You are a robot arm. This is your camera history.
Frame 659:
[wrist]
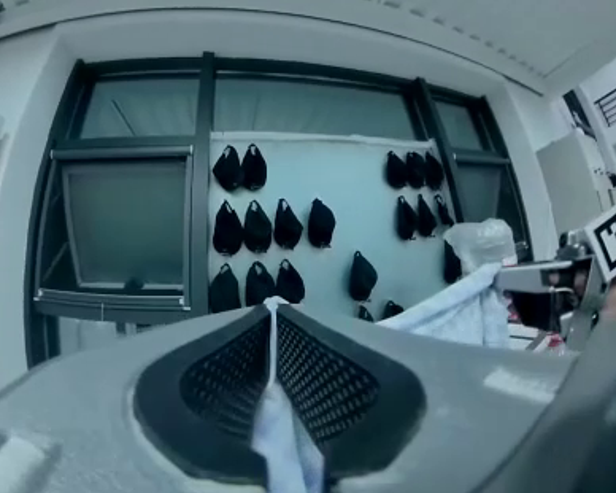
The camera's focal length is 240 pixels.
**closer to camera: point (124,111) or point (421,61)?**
Point (124,111)

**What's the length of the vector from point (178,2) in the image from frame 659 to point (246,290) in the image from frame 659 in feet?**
5.5 feet

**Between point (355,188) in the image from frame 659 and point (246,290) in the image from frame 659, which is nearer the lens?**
Point (246,290) in the image from frame 659

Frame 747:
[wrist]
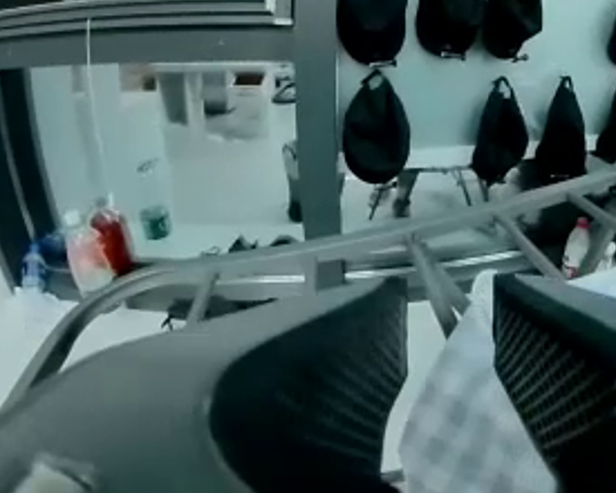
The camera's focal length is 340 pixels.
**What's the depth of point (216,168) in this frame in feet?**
3.4 feet

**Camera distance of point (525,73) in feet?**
2.0 feet

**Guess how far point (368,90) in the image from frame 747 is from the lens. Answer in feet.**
2.1 feet

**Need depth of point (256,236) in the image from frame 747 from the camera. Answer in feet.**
3.6 feet

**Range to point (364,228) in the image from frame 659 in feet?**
4.7 feet

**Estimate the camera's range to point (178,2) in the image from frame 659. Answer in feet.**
2.5 feet

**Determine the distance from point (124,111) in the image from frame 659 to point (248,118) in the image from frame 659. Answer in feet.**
2.8 feet

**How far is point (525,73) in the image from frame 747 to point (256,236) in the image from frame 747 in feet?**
2.9 feet

